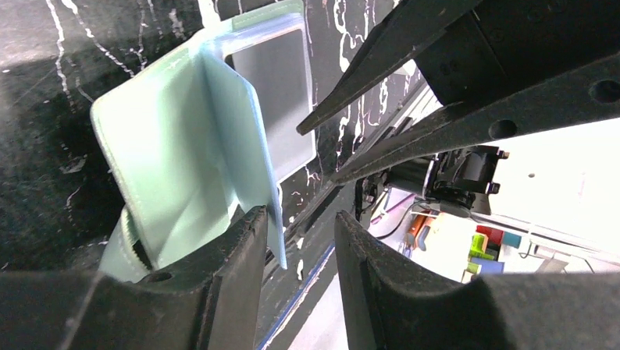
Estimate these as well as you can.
<question>Pixel column 8, row 71 or pixel column 422, row 15, farther from camera?</question>
<answer>Pixel column 422, row 15.</answer>
<question>Pixel column 351, row 242 and pixel column 188, row 211: which one is nearer to the camera?</question>
<answer>Pixel column 351, row 242.</answer>
<question>What's the z-distance of pixel column 335, row 136 from the camera? Roughly is fine. Don't use digits.</question>
<answer>Thirty-three centimetres.</answer>
<question>Which is nearer to the camera, would you say: pixel column 132, row 229 or pixel column 534, row 203?</question>
<answer>Pixel column 132, row 229.</answer>
<question>How far is pixel column 534, row 203 located from pixel column 188, row 211? Roughly is fine. Don't use digits.</question>
<answer>Thirty-eight centimetres.</answer>
